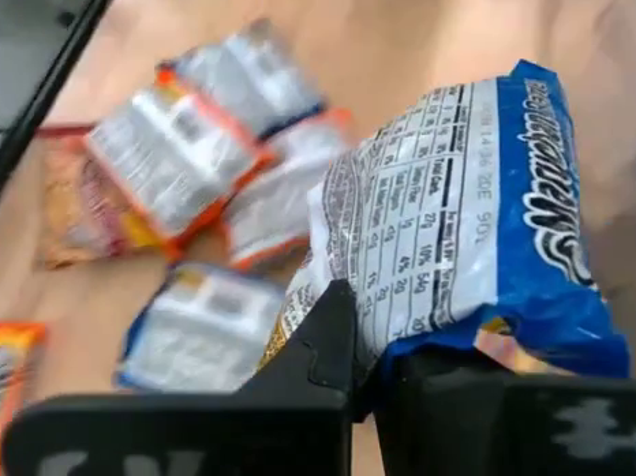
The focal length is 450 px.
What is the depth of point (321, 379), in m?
0.06
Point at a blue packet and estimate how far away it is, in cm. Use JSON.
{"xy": [445, 205], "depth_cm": 8.9}
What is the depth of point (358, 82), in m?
0.44
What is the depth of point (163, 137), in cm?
35.3
